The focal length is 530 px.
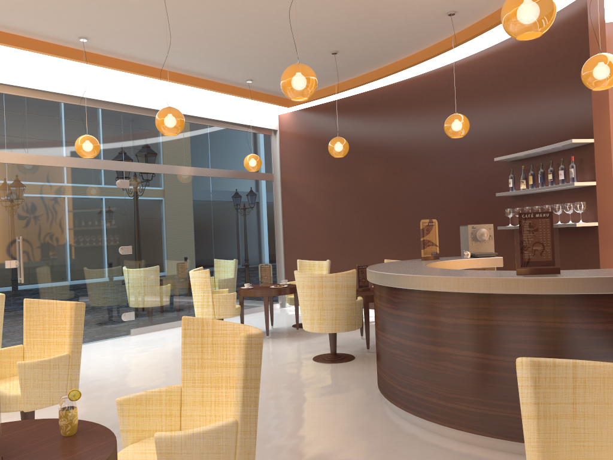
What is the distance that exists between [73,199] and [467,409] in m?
6.11

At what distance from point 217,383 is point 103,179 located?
593 cm

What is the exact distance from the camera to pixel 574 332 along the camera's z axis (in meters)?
3.11

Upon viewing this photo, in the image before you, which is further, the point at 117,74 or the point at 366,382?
the point at 117,74

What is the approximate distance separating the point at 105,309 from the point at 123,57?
11.8ft

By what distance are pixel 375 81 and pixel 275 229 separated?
3461 mm

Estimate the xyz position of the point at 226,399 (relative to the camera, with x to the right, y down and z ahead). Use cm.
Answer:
(-39, 83, 261)

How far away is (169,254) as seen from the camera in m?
8.58

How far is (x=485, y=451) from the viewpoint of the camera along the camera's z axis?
10.9ft

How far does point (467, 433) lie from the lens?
3469 millimetres

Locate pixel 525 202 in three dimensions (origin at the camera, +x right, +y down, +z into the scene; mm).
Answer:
(2721, -338, 6585)

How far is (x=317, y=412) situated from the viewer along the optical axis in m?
4.21

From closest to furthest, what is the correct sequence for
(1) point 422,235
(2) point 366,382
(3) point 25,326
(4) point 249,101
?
(3) point 25,326, (2) point 366,382, (1) point 422,235, (4) point 249,101

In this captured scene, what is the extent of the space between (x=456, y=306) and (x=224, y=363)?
1.63m

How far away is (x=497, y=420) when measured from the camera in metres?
3.31

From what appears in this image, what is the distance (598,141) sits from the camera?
5520 mm

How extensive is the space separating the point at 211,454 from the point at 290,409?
7.58ft

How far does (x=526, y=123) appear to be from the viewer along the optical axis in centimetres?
653

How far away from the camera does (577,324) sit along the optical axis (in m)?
3.10

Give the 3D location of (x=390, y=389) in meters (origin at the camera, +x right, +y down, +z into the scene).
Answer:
(0.65, 1.23, 4.11)

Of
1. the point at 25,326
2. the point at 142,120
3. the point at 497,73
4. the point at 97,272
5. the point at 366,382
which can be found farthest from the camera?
the point at 142,120

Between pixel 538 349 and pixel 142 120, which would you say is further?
pixel 142 120

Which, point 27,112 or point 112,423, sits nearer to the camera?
point 112,423
